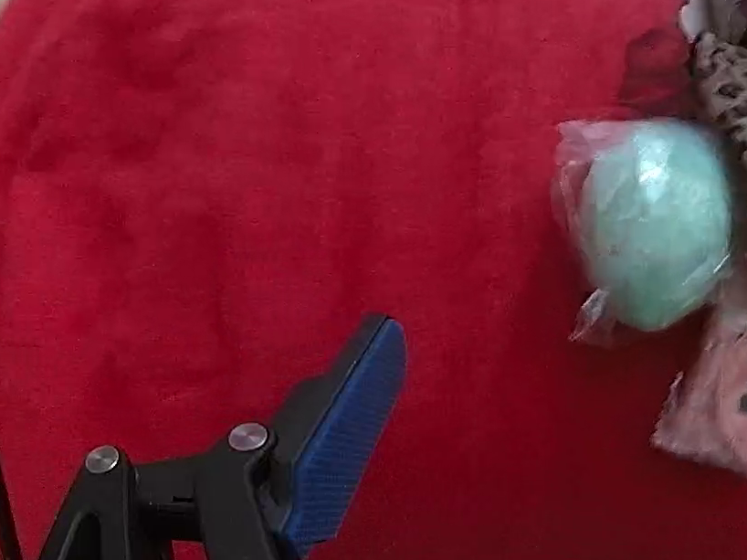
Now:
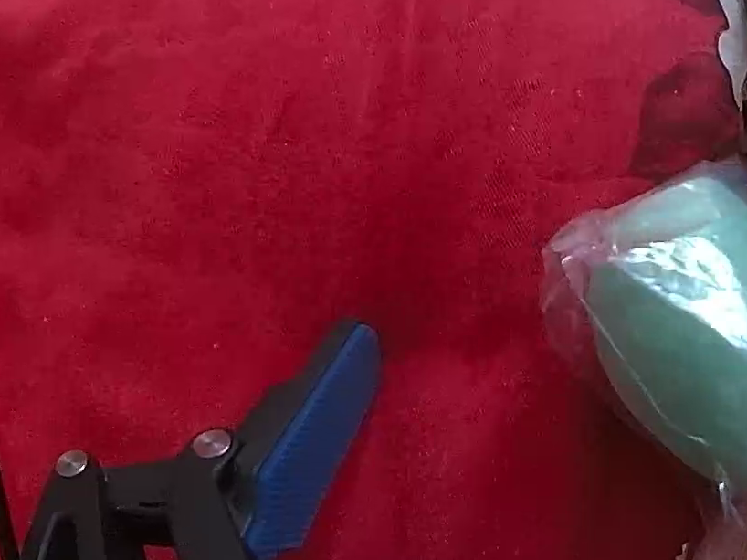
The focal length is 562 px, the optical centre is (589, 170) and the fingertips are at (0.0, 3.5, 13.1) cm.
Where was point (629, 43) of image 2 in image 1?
[613, 15]
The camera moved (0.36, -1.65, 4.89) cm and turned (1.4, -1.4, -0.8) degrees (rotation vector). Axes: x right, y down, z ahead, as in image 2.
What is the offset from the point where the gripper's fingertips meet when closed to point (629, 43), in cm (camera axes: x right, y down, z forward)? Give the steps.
In image 1: (613, 15)
Lens distortion: too large to triangulate
Estimated depth ≈ 14.0 cm
Right of the camera = (x − centre x) × depth / focal length = (629 − 589) × 14.0 / 562 = 1.0 cm
Down from the camera = (y − centre y) × depth / focal length = (43 − 170) × 14.0 / 562 = -3.2 cm
Offset = (right, down, depth) − fingertips = (1.0, -3.2, 14.0) − (0.0, 3.5, 13.1) = (1.0, -6.7, 0.9) cm
Would closing now pinch that exact spot? no
